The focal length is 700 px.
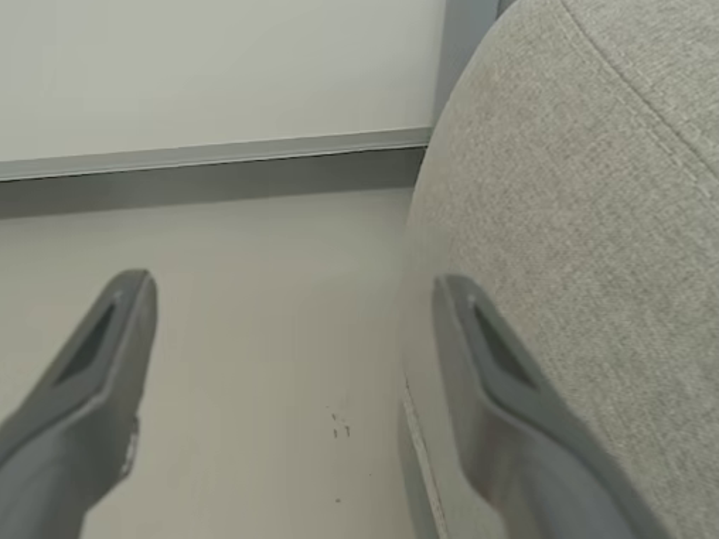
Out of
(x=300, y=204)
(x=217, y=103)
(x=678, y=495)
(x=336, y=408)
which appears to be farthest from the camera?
(x=300, y=204)

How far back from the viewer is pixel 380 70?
0.581 m

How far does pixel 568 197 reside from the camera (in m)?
0.218

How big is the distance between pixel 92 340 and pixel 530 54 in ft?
0.702

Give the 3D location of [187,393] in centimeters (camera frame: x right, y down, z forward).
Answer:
(-12.8, 9.3, 51.0)

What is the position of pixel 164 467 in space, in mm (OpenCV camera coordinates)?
(-133, 135, 468)

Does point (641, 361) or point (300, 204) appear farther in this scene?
point (300, 204)

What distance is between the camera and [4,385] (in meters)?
0.507

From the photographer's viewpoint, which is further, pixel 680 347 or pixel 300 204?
pixel 300 204

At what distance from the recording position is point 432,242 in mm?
312

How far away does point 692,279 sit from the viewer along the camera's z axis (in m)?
0.177

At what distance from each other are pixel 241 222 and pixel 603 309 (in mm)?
484

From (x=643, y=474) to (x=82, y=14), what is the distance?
491 mm

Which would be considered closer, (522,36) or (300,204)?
(522,36)

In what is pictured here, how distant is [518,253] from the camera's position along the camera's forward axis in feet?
0.757

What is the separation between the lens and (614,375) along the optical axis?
0.186m

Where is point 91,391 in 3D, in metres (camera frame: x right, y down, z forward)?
(-0.032, 0.015, 0.081)

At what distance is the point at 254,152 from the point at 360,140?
0.096 m

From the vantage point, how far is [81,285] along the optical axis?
22.89 inches

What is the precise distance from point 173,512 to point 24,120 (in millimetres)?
342

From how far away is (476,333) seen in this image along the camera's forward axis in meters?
0.100

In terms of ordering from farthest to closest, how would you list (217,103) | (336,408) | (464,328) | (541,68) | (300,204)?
(300,204), (217,103), (336,408), (541,68), (464,328)

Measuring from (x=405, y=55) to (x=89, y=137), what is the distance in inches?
10.92
